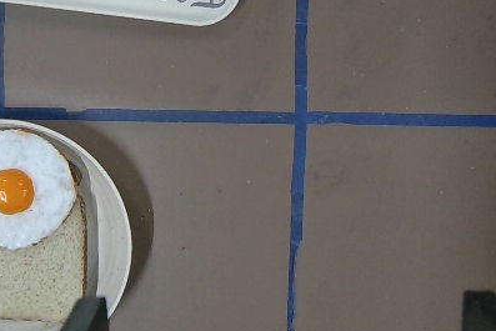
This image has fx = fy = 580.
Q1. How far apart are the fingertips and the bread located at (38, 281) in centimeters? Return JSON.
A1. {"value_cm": 36}

